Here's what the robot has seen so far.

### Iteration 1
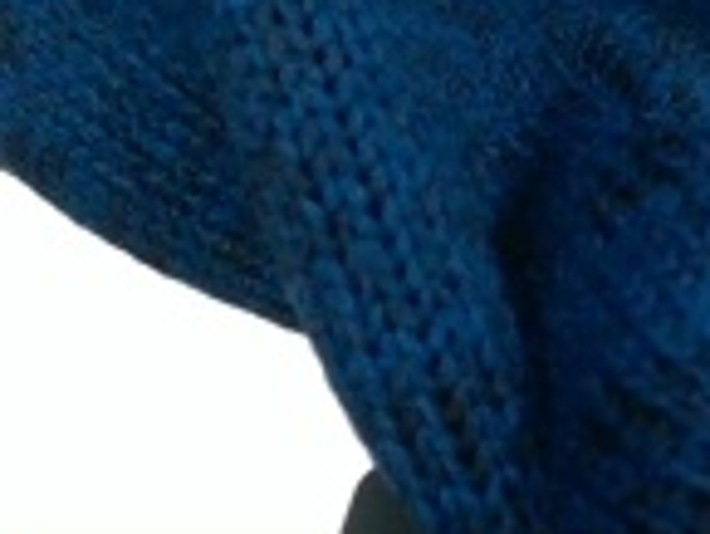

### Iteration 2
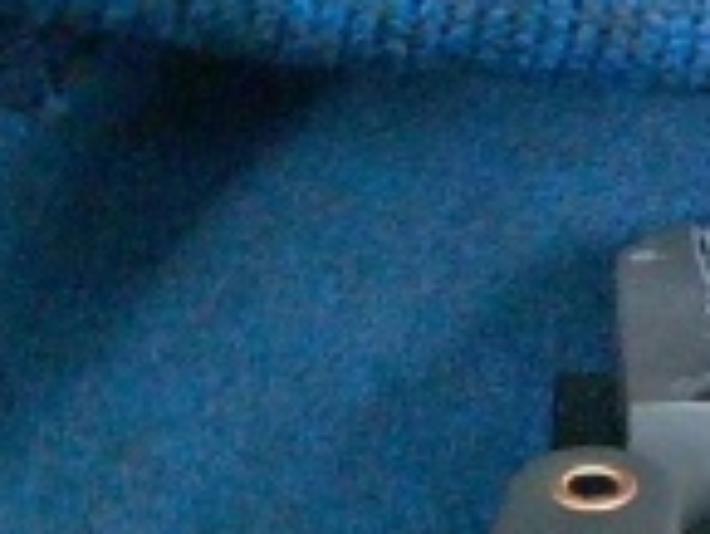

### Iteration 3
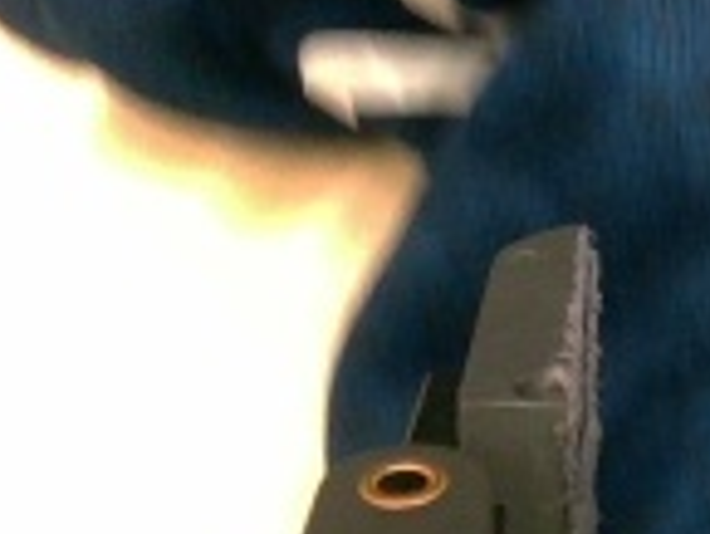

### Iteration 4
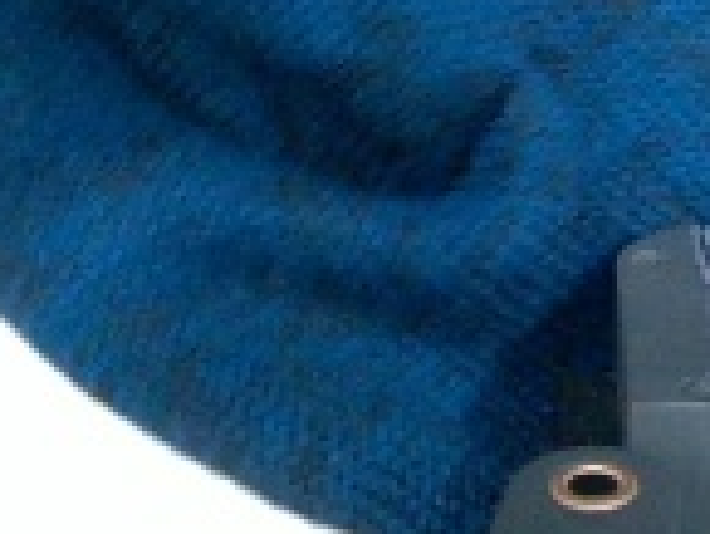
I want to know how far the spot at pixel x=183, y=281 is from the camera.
around 105 millimeters

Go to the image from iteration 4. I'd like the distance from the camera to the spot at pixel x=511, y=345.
around 97 millimeters

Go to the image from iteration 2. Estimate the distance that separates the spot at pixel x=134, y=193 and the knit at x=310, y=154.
around 21 millimeters

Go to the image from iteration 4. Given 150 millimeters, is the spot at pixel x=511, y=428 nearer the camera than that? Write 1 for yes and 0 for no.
1

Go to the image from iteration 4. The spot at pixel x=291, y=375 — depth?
around 100 millimeters

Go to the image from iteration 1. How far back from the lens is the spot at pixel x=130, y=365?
around 415 millimeters

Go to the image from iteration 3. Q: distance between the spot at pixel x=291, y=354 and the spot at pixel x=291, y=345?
around 2 millimeters

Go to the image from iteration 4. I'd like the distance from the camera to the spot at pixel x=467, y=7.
around 122 millimeters

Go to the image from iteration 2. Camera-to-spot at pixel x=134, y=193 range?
around 132 millimeters

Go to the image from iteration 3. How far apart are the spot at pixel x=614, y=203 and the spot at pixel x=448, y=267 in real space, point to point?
around 29 millimeters

